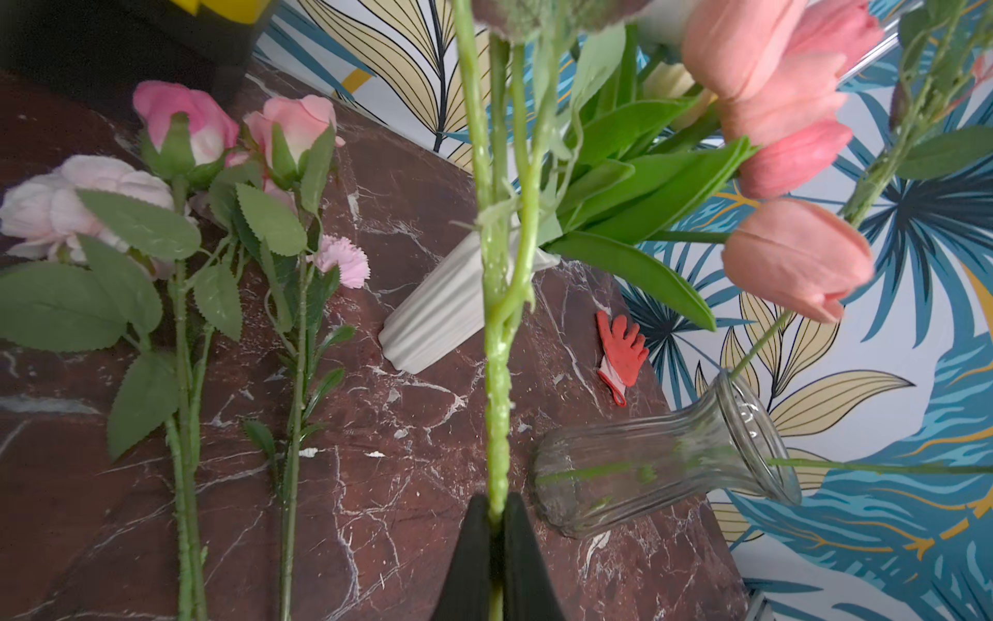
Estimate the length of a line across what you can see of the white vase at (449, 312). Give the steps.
Actual size ≈ 5.6 cm
Opposite edges: (420, 284), (472, 335)
Size in the image = √((472 - 420)² + (335 - 284)²) = 73 px
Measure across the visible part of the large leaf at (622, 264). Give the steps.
Actual size ≈ 8.7 cm
Opposite edges: (564, 235), (709, 308)
Size in the image = √((709 - 564)² + (308 - 235)²) = 162 px
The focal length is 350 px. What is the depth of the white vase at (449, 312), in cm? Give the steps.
Distance = focal length × actual size / size in the image = 350 × 5.6 / 73 = 26.8 cm
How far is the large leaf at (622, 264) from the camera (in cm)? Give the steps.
Distance = focal length × actual size / size in the image = 350 × 8.7 / 162 = 18.8 cm
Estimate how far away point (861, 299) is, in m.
0.587
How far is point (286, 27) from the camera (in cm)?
40.2
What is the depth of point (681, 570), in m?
0.495
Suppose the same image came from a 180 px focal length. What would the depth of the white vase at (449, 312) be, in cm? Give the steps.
Distance = focal length × actual size / size in the image = 180 × 5.6 / 73 = 13.8 cm
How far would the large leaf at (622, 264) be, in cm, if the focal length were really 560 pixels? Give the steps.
Distance = focal length × actual size / size in the image = 560 × 8.7 / 162 = 30.1 cm
